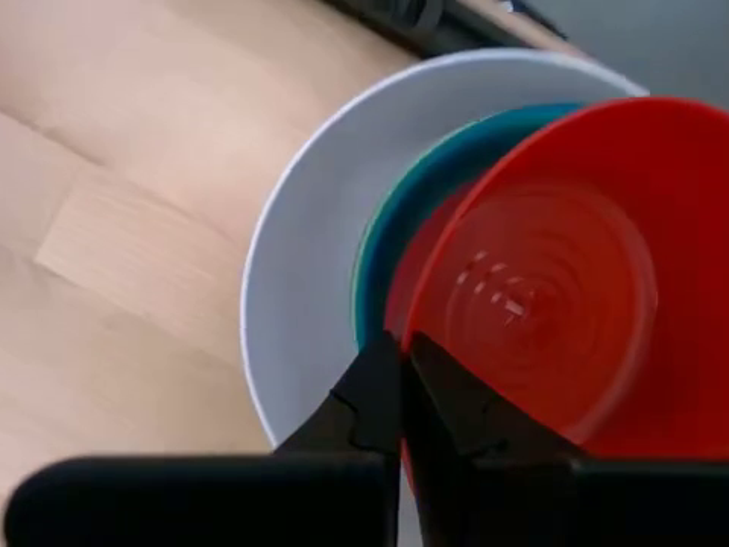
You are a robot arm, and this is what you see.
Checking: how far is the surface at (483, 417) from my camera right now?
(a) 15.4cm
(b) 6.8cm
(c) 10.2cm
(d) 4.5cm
(b) 6.8cm
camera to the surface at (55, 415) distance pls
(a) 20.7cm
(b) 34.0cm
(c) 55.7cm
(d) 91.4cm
(a) 20.7cm
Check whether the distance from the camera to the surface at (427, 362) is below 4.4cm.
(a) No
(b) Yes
(a) No
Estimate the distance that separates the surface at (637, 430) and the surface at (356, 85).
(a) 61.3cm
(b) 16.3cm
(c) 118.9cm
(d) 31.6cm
(b) 16.3cm
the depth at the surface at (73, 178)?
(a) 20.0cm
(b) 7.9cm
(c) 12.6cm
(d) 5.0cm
(a) 20.0cm
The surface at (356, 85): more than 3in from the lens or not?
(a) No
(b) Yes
(b) Yes
